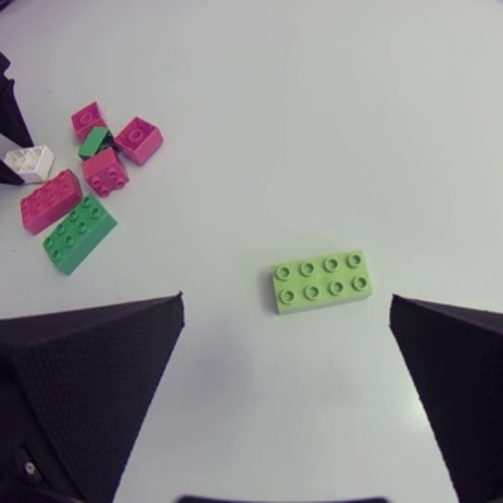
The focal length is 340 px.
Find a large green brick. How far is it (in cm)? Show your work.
Location: (320, 281)
Edges: (273, 290), (367, 273)
Apparent size = sqrt((367 - 273)**2 + (290 - 273)**2) = 96 px
True size ~ 6.2 cm
Distance from the camera = focal length * true size / apparent size = 340 * 6.2 / 96 = 22.0 cm
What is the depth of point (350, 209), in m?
0.260
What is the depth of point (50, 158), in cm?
27.3
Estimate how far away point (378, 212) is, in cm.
25.9
